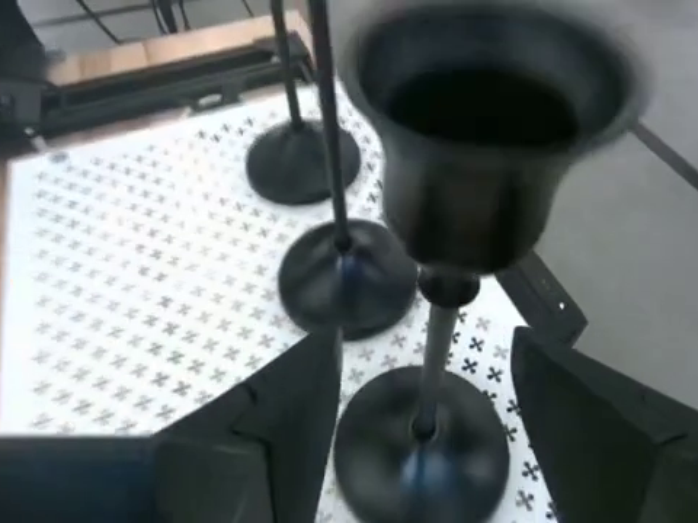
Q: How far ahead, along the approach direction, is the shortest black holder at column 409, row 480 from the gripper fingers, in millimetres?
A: 29 mm
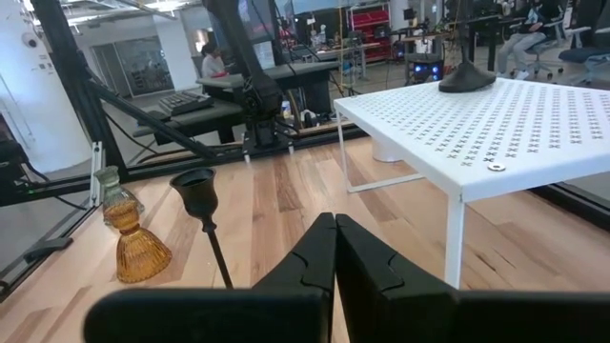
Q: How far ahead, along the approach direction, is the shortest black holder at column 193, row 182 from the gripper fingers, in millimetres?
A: 98 mm
